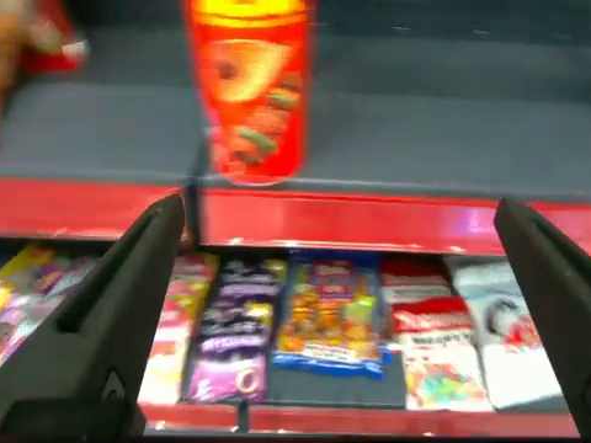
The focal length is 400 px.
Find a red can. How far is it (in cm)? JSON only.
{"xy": [248, 91], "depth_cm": 23.7}
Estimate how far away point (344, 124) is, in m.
0.342
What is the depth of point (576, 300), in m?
0.089
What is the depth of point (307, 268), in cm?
69.5
